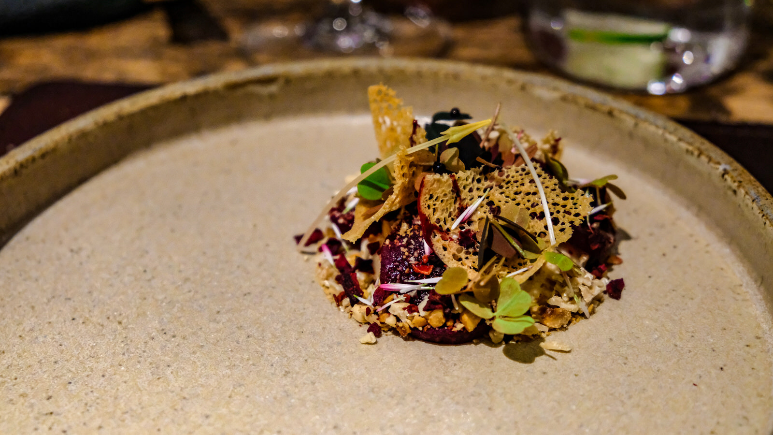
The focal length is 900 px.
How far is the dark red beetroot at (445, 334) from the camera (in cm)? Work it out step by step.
Edge pixels: (410, 335), (490, 328)
Real span: about 2.4 cm
Span in the image = sqrt((490 - 410)^2 + (335 - 328)^2) = 80 px
Distance = focal length * real span / span in the image = 900 * 2.4 / 80 = 27.0 cm
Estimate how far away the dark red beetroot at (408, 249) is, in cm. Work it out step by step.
Edge pixels: (413, 215), (413, 279)
Real span: about 2.0 cm
Span in the image = 279 - 215 = 64 px
Distance = focal length * real span / span in the image = 900 * 2.0 / 64 = 28.1 cm
